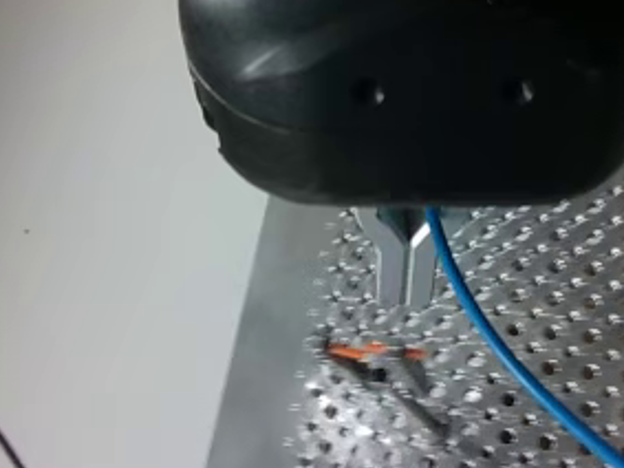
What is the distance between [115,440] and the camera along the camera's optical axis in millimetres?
439

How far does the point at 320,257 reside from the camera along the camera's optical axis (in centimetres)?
43.7

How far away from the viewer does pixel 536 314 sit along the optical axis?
14.88 inches

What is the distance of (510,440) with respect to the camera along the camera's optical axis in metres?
0.357

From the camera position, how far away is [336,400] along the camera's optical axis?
39.3 centimetres

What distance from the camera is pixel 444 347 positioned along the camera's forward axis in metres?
0.385

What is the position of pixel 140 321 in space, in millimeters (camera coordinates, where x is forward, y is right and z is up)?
(469, -118, -60)

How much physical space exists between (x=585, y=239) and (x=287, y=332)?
0.188m

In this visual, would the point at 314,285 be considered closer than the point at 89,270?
Yes

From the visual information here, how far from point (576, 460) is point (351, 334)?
143 mm

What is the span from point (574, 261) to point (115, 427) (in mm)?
306

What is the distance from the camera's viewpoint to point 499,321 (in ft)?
1.249

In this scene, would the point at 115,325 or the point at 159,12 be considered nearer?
the point at 115,325

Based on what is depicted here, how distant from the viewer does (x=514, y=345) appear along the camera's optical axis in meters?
0.372

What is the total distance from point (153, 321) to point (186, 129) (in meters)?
0.155

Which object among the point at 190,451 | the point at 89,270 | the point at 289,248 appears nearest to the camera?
the point at 190,451

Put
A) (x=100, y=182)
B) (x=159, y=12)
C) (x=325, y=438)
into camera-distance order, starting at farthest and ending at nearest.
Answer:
(x=159, y=12)
(x=100, y=182)
(x=325, y=438)

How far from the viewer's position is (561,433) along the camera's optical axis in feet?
1.131

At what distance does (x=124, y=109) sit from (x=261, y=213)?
0.172 meters

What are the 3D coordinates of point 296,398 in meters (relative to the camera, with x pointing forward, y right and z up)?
(0.402, -0.009, -0.099)

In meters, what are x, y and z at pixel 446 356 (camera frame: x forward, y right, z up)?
(0.385, 0.078, -0.071)

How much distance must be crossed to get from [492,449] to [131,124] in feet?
1.220

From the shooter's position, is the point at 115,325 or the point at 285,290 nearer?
the point at 285,290
